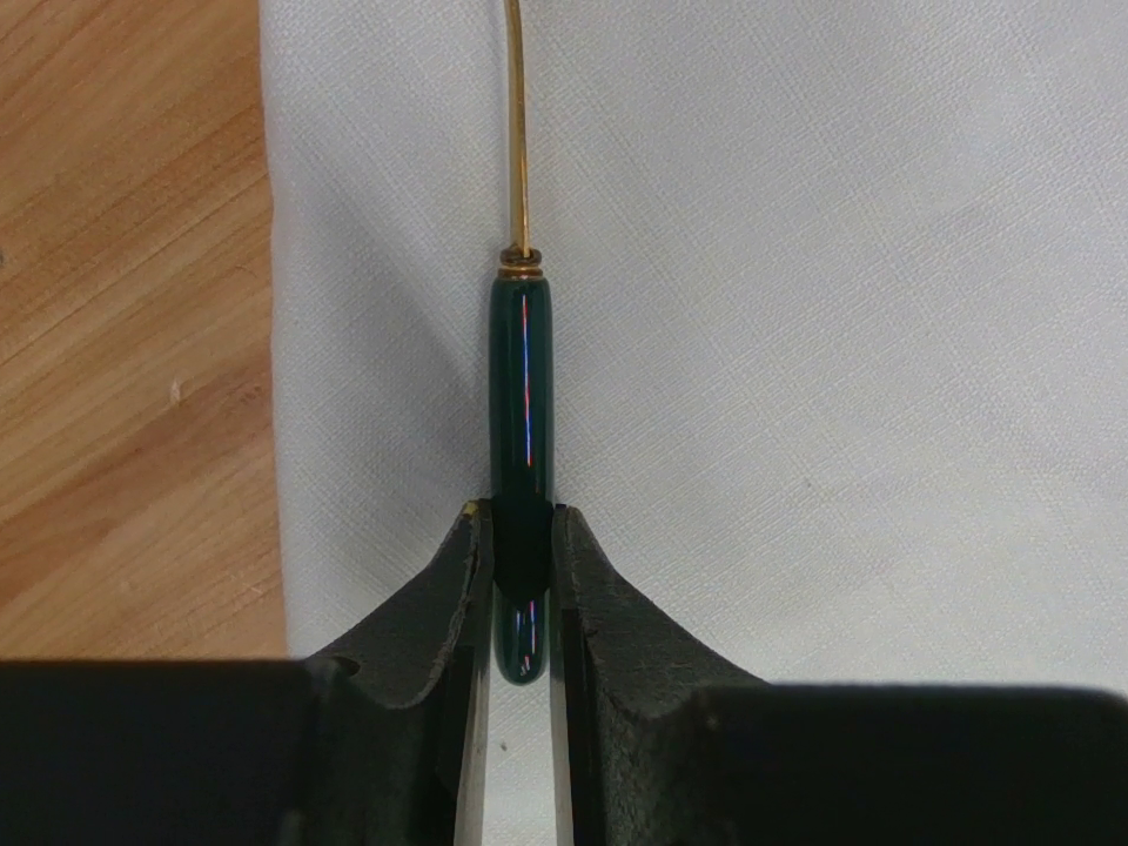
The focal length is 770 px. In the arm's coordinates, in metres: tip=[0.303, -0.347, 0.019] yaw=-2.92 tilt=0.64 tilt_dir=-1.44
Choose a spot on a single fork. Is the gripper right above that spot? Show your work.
Single fork: pixel (521, 396)
Where the gripper would land: (523, 513)
Offset right in the image ≈ -0.001 m
Offset up in the image ≈ 0.027 m
Image right, in the arm's axes = (cos(yaw), sin(yaw)) = (cos(-2.92), sin(-2.92)) = (-0.976, -0.220)
Image up, in the arm's axes = (-sin(yaw), cos(yaw)) = (0.220, -0.976)
Move = offset right × image right + offset up × image up = -0.001 × (-0.976, -0.220) + 0.027 × (0.220, -0.976) = (0.007, -0.026) m
Goal = tip + move = (0.303, -0.347) + (0.007, -0.026) = (0.310, -0.373) m
Length of the move = √(0.007² + (-0.026)²) = 0.027 m
Lined up (within 0.02 m)? 0.027 ≥ 0.02, so no
